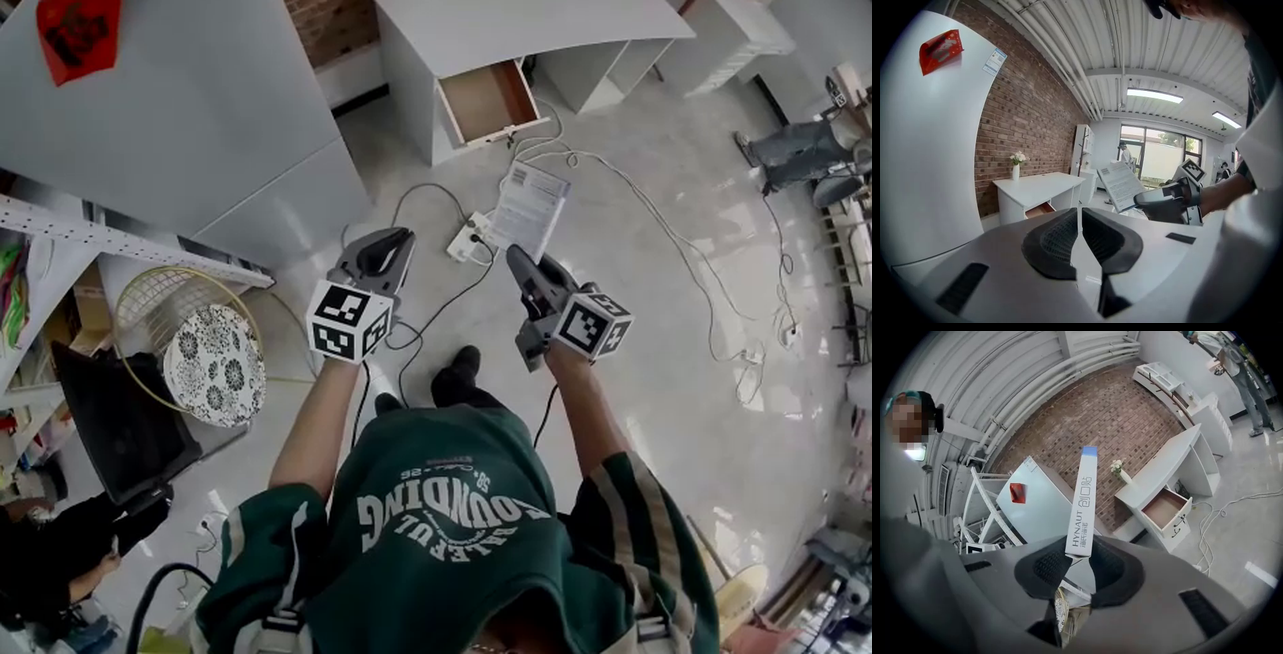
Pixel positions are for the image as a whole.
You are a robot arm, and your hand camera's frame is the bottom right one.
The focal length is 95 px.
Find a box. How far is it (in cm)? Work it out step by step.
Position in the image: (1083, 501)
Edges: (1073, 500), (1095, 502)
Size in the image = sqrt((1095 - 1073)^2 + (502 - 500)^2) = 22 px
Physical size: about 2.4 cm
Distance = focal length * physical size / size in the image = 95 * 2.4 / 22 = 10.4 cm
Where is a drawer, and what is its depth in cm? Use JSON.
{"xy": [1166, 510], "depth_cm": 61.1}
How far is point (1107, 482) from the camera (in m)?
1.173
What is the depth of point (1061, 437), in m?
1.176
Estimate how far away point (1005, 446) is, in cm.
125.7
